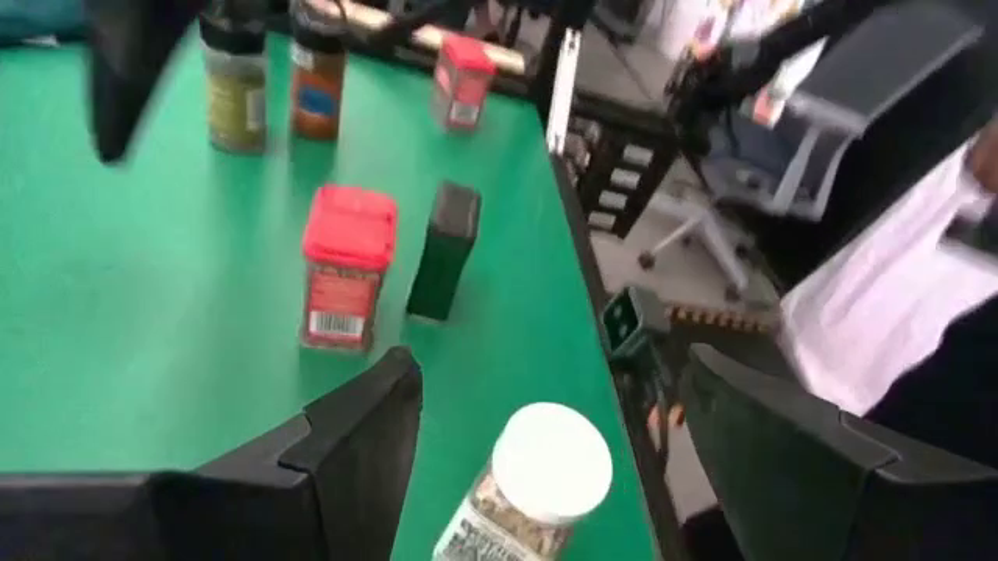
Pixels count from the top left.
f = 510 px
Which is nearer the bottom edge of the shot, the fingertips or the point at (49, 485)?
The point at (49, 485)
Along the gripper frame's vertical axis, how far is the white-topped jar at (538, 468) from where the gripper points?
Down by 7.1 cm
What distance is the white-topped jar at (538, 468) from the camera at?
18.5 cm
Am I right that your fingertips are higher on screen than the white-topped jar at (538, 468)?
Yes
